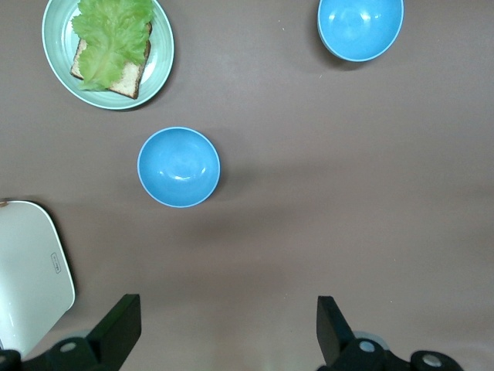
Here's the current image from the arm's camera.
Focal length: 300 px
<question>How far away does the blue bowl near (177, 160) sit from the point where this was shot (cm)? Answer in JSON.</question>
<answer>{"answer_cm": 51.7}</answer>
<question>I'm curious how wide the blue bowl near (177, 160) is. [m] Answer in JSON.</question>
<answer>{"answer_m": 0.132}</answer>
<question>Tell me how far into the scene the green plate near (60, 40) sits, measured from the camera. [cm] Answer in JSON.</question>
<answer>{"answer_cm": 46.5}</answer>
